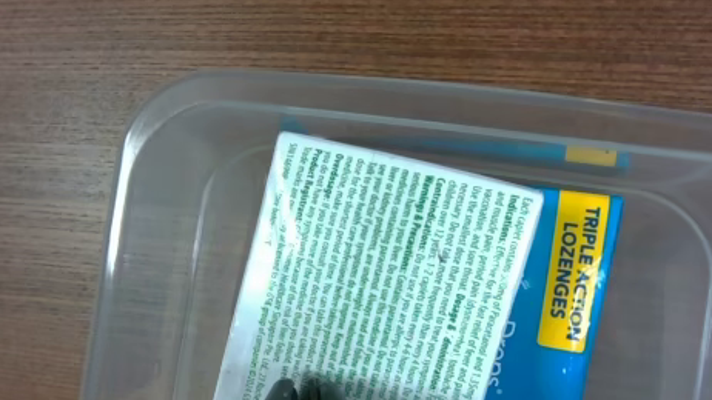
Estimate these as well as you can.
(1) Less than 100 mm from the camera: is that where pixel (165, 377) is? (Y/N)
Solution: N.
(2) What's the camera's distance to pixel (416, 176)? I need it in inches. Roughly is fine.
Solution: It's 4 in away.
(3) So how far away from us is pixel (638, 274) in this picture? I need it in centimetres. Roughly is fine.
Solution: Estimated at 18 cm.
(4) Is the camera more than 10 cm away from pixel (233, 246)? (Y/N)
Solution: Y.
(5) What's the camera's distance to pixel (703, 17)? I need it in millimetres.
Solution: Looks like 184 mm.
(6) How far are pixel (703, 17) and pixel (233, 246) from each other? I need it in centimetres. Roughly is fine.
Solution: Looks like 19 cm.
